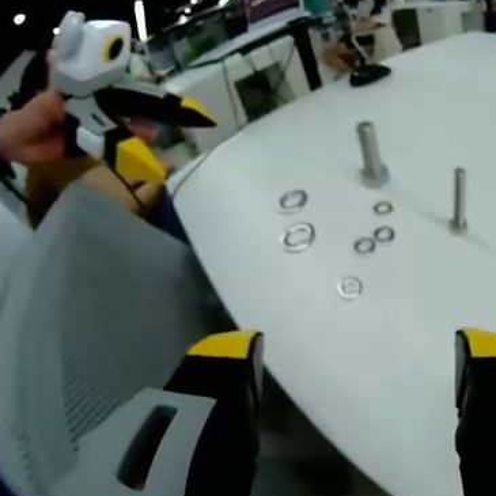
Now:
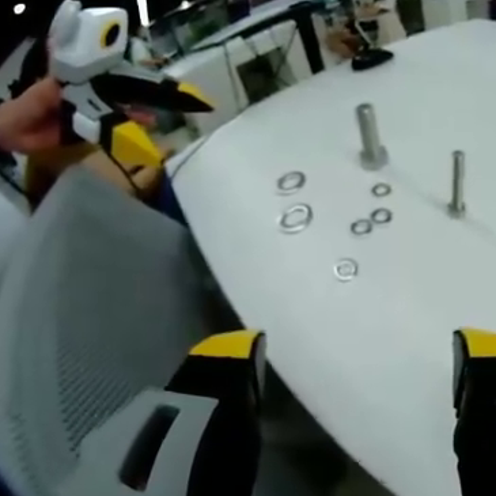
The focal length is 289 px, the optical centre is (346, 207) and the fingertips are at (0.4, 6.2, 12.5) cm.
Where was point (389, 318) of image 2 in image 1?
[393, 334]
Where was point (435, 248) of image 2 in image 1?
[438, 264]
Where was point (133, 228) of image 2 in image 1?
[135, 245]
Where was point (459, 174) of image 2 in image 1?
[461, 191]
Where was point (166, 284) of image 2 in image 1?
[168, 302]
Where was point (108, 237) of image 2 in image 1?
[110, 254]
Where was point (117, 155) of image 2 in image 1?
[121, 171]
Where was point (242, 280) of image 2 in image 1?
[245, 296]
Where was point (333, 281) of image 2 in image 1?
[337, 299]
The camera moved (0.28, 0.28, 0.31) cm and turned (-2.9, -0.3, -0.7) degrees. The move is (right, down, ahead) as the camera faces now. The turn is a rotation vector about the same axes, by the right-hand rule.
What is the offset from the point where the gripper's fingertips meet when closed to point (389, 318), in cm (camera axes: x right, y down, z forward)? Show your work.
Match in image 1: (393, 334)
Lens distortion: too large to triangulate
Estimated depth ≈ 18.4 cm
Right of the camera ≈ 2.9 cm
Down from the camera ≈ 7.5 cm
From the fingertips = (right, down, depth) - fingertips = (2.9, 7.5, 18.4) - (0.4, 6.2, 12.5) = (2.5, 1.3, 5.9) cm
Would closing now pinch that exact spot? no
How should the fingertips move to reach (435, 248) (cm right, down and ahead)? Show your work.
Match in image 1: (438, 264)
Lens distortion: small
Without the rotation = (438, 264) rotated by (2.9, 0.3, 0.7) degrees = (438, 250)
Disparity in x = 438 - 435 = 3 px, too small to triangulate
Estimated depth ≈ 21.5 cm
Right of the camera ≈ 6.9 cm
Down from the camera ≈ 3.1 cm
From the fingertips = (right, down, depth) - fingertips = (6.9, 3.1, 21.5) - (0.4, 6.2, 12.5) = (6.5, -3.1, 9.0) cm
Would closing now pinch that exact spot? no
